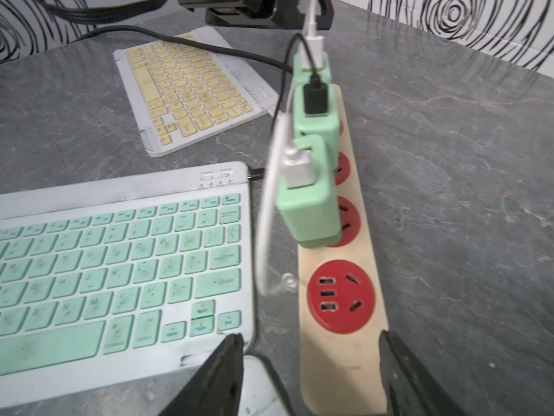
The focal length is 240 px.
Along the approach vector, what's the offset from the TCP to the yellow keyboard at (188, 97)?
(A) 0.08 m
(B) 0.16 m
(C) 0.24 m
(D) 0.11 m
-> (C)
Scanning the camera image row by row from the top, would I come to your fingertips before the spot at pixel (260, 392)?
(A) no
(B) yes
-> (B)
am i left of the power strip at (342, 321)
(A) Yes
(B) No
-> (A)
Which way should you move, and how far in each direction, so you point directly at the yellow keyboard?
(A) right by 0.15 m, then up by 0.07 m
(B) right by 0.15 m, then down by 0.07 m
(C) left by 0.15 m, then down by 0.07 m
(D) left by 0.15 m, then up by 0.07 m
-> (D)
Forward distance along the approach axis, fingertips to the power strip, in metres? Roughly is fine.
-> 0.02 m
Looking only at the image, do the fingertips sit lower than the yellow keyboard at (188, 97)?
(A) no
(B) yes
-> (B)
